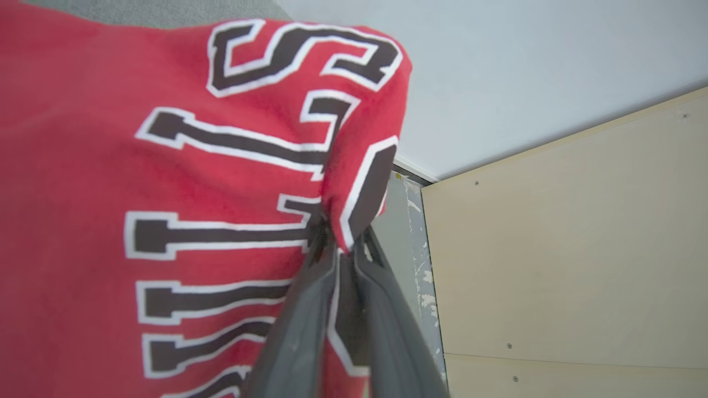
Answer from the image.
[INFO] the beige panel at x=553, y=249 camera depth: 59.2cm
[INFO] depth reading for the spot at x=470, y=324: 58.1cm
[INFO] Distance (the spot at x=566, y=97, the beige panel at x=553, y=249): 34.4cm
[INFO] sensor-to-spot at x=579, y=88 distance: 56.9cm
[INFO] camera range to the spot at x=436, y=103: 61.3cm
